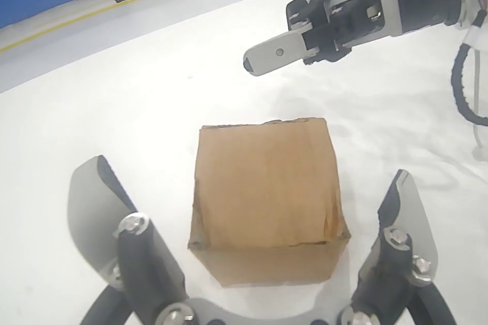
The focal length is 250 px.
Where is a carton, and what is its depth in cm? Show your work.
Pixel: (265, 192)
Edges: (192, 210), (341, 198)
Size in the image = √((341 - 192)² + (210 - 198)²) = 149 px
Physical size ≈ 7.6 cm
Depth = focal length · physical size / size in the image = 250 · 7.6 / 149 = 12.8 cm
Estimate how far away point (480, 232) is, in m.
0.19
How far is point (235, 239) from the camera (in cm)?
11.8
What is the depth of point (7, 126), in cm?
30.9
